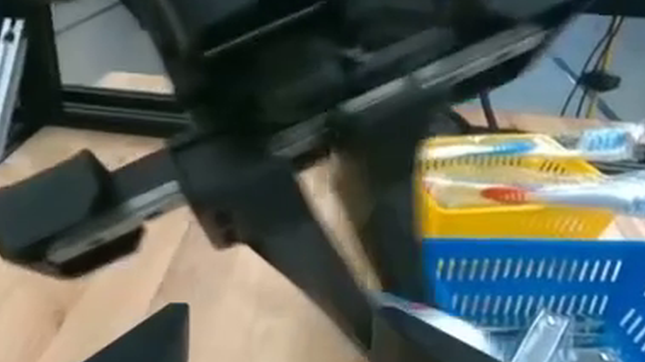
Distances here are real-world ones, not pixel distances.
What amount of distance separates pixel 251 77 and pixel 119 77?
0.586 metres

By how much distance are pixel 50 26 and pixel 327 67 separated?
0.452 metres

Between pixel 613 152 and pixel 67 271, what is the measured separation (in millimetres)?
415

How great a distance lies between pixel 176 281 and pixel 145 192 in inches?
8.26

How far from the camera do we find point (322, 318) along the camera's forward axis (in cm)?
34.4

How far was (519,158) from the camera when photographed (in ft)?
1.485

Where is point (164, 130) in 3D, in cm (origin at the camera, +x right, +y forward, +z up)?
(-16.0, 54.4, 5.2)

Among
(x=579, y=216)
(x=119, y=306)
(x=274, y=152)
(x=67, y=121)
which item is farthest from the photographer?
(x=67, y=121)

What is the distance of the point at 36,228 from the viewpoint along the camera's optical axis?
0.135m

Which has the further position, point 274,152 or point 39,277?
point 39,277

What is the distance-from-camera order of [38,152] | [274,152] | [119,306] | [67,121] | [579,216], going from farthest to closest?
[67,121]
[38,152]
[579,216]
[119,306]
[274,152]

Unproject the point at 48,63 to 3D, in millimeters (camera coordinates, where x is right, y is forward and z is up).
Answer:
(-270, 520, 117)

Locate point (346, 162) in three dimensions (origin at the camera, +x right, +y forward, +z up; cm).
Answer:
(0.7, 17.1, 0.5)

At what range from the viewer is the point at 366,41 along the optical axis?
167mm

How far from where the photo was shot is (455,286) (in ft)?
1.122

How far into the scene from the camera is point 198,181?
0.490 feet

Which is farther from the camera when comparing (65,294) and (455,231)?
(455,231)

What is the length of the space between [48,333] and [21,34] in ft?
1.064

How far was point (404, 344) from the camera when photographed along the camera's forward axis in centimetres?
8.9

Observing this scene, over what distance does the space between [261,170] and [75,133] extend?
0.451 meters

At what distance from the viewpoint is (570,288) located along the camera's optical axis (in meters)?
0.359

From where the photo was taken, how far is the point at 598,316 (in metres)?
0.359

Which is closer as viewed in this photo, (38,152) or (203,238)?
(203,238)
